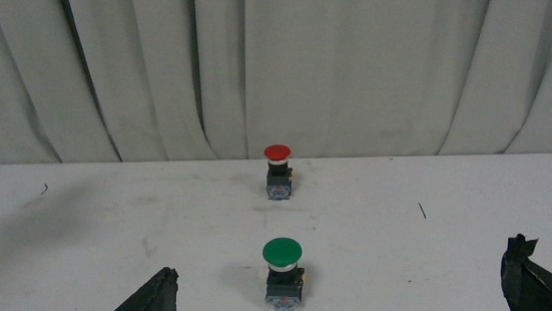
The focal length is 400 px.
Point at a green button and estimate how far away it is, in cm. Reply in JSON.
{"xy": [282, 252], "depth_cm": 37.8}
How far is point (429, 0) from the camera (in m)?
0.534
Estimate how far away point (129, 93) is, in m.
0.616
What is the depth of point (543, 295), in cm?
8.4
